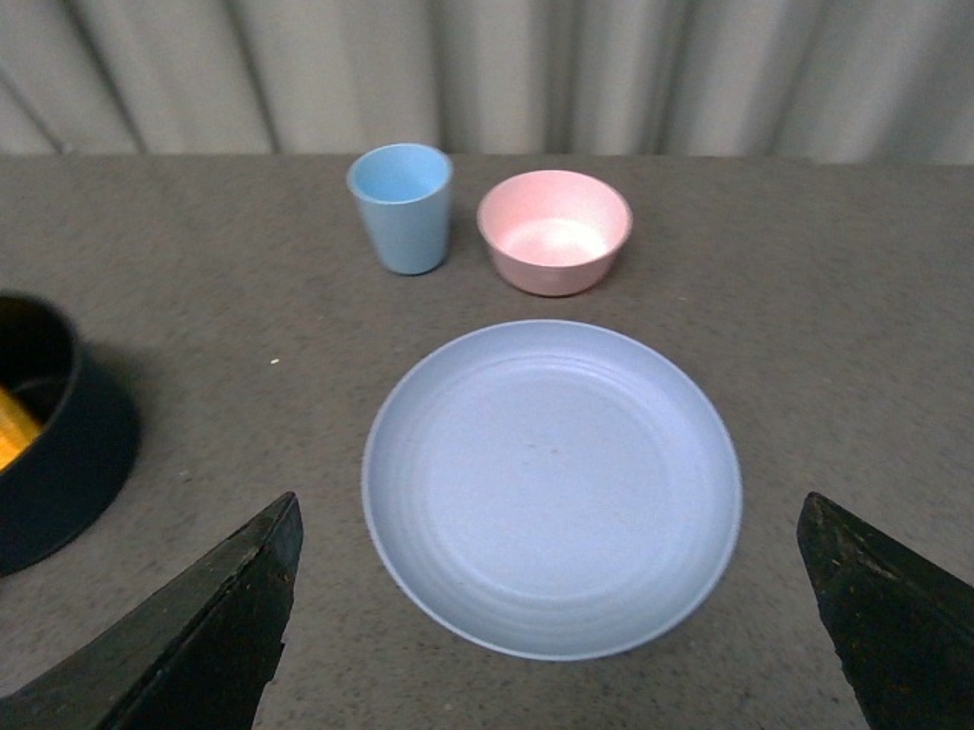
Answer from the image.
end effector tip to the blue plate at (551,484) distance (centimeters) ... 28.2
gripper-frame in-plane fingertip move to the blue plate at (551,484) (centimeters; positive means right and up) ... 3.1, -17.9
